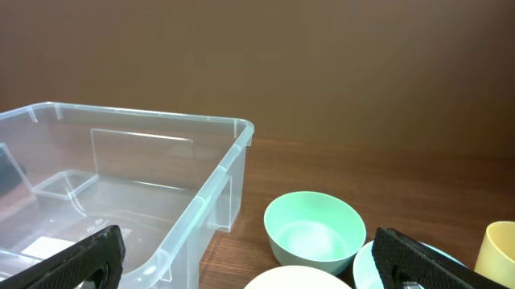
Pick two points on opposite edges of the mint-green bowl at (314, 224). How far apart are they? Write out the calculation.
Actual size ~ 11.5 cm
Edge pixels: (264, 222), (363, 240)
Apparent size = sqrt((363 - 264)**2 + (240 - 222)**2) = 101 px
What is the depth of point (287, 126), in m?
0.621
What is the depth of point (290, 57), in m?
0.553
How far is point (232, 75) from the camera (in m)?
0.588
